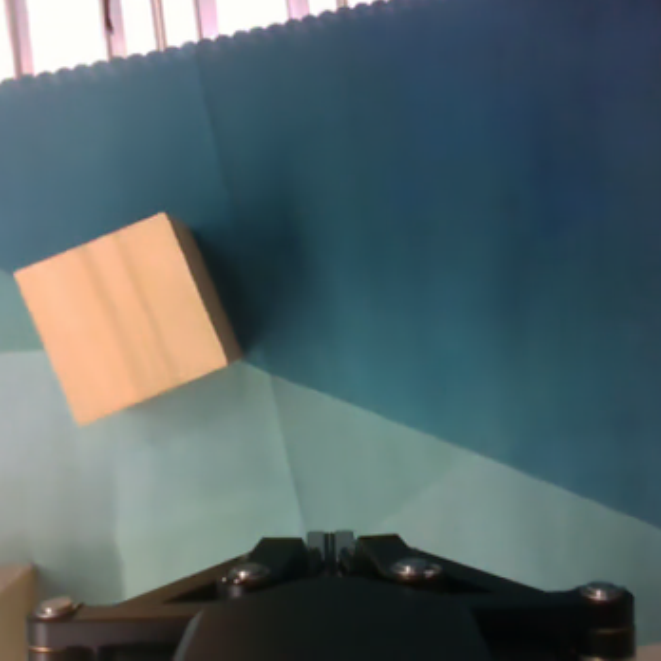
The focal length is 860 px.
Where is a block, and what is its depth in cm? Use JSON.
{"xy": [122, 301], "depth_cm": 30.8}
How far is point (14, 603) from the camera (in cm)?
33.7
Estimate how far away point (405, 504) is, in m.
0.368
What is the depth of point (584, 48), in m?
0.374
